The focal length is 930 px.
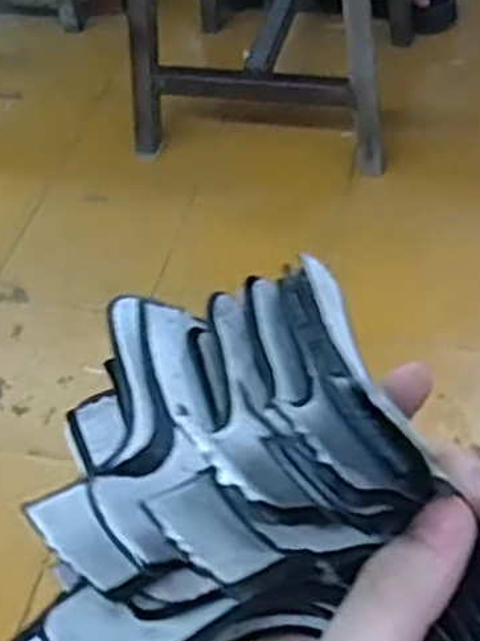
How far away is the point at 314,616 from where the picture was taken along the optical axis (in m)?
0.229

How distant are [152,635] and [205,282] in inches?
35.00

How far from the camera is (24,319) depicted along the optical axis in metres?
1.059

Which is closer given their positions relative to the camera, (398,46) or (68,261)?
(68,261)

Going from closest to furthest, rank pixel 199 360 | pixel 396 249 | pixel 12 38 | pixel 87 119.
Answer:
pixel 199 360 < pixel 396 249 < pixel 87 119 < pixel 12 38

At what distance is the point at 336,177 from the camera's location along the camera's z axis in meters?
1.181

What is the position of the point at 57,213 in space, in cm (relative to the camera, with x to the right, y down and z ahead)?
(-23.0, -13.6, 118.3)

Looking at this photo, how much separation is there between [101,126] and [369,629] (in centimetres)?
113.4

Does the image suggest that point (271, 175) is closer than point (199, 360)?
No

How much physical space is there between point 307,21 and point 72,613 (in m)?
1.331

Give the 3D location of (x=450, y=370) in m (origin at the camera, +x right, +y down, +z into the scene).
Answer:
(0.220, 0.052, 0.964)

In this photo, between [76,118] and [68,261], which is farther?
[76,118]

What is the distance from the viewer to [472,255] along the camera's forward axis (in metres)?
1.083

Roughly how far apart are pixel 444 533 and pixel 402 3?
123.4 cm

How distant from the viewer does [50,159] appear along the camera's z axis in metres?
1.247

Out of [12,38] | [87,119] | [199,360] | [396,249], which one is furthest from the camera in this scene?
[12,38]

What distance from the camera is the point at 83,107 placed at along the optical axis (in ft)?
4.286

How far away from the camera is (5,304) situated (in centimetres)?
108.2

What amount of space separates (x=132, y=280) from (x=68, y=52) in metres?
0.510

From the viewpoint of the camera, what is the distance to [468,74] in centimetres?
131.5

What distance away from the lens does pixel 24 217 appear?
1.186 metres

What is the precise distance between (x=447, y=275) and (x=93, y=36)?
708 millimetres

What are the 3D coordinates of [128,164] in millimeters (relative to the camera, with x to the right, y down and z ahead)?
(-146, -206, 1225)
